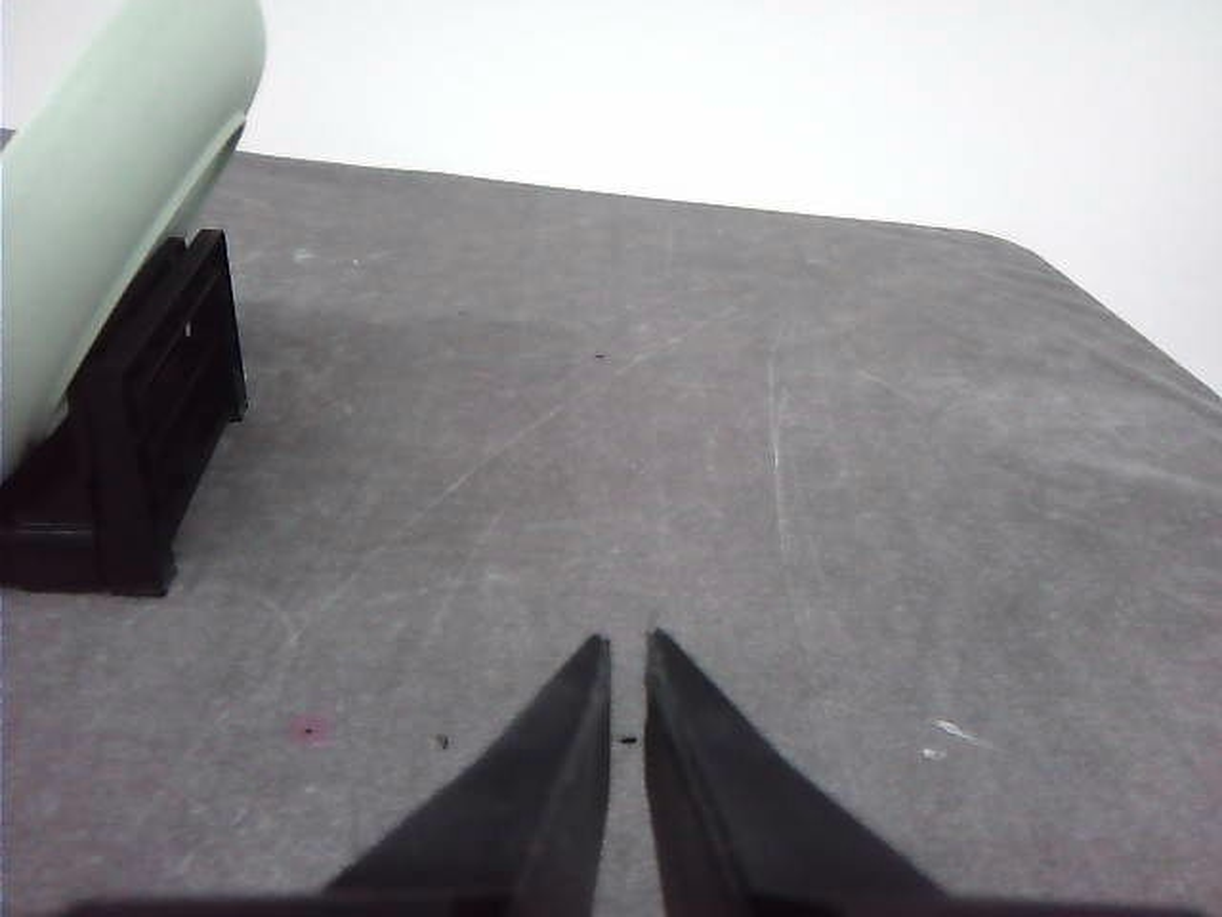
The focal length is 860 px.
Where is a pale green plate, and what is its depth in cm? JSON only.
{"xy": [105, 213], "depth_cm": 20.0}
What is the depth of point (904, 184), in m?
0.69
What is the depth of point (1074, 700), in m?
0.29
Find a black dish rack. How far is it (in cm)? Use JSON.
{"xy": [134, 430], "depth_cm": 24.7}
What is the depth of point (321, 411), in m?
0.37
